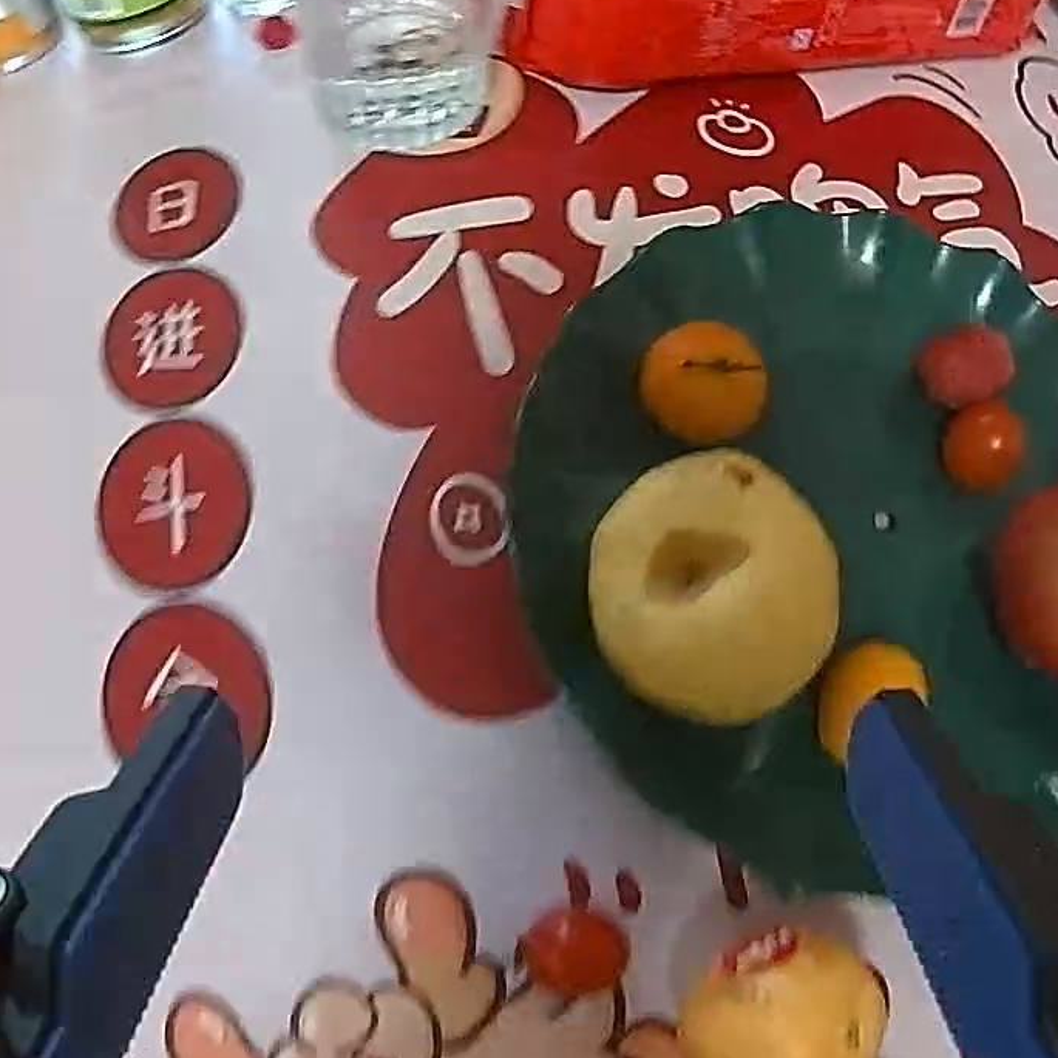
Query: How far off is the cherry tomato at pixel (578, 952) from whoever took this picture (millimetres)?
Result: 223 millimetres.
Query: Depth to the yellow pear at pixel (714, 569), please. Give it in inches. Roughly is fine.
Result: 9 inches.
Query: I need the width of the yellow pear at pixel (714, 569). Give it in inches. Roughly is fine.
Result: 3 inches.
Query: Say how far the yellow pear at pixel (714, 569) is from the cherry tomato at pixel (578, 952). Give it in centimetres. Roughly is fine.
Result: 11 centimetres.
